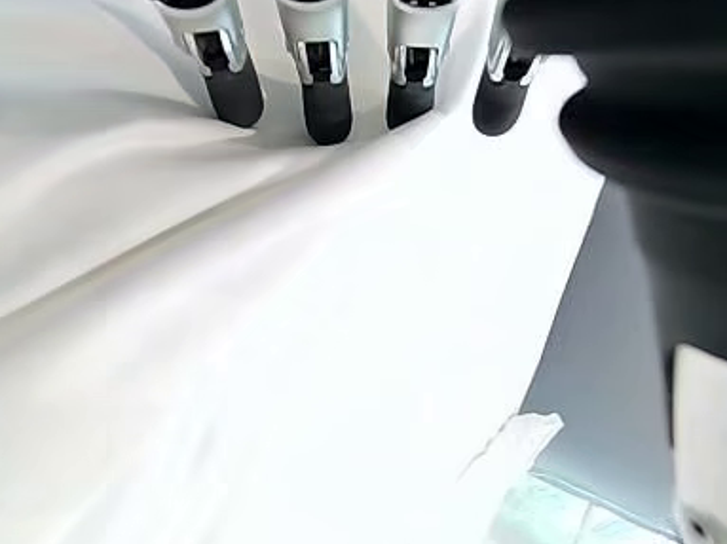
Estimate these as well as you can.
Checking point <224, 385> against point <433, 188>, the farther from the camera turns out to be point <433, 188>.
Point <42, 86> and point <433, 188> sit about 119 mm from each other.
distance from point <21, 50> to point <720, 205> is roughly 131 mm
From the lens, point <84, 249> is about 129 mm away.
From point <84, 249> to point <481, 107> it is 108 mm.
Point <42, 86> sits 125 mm from the camera.
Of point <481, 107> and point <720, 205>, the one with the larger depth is point <481, 107>.
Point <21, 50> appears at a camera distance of 122 mm.
